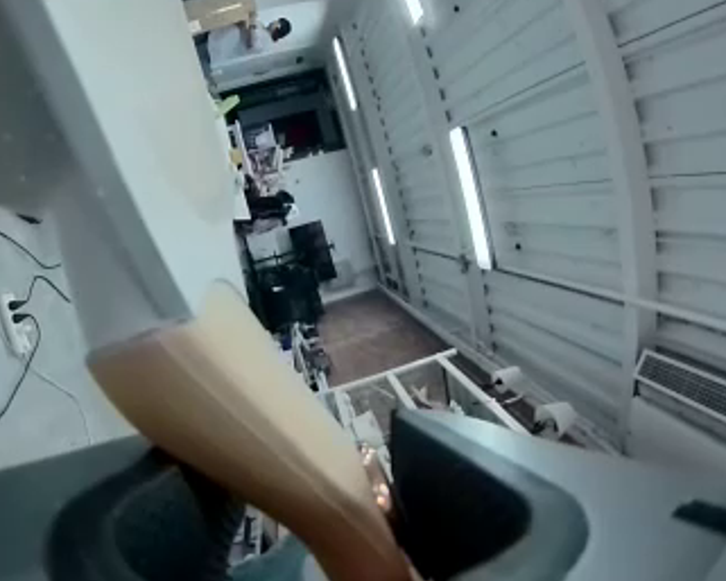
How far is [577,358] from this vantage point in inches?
100.81

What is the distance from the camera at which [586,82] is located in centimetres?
169.5

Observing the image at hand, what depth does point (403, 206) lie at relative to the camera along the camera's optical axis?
4.839m

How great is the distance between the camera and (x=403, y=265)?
4.732 metres

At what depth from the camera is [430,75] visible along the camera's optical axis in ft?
10.329

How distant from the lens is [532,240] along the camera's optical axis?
9.016 ft

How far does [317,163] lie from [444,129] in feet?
6.889

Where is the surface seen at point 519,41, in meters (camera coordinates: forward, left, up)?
(2.011, -1.182, 1.739)

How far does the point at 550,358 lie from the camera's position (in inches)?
114.46

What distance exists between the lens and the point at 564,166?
84.47 inches

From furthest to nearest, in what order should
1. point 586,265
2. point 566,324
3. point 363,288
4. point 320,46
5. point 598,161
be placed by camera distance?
point 363,288
point 320,46
point 566,324
point 586,265
point 598,161

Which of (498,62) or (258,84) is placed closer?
(498,62)

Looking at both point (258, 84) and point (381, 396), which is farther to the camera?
point (258, 84)

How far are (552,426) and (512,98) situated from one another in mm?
2289

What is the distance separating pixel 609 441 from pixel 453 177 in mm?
2728

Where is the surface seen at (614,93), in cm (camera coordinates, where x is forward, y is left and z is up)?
(141.5, -132.9, 96.2)

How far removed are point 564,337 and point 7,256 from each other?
3435 mm

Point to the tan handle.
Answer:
[270, 435]
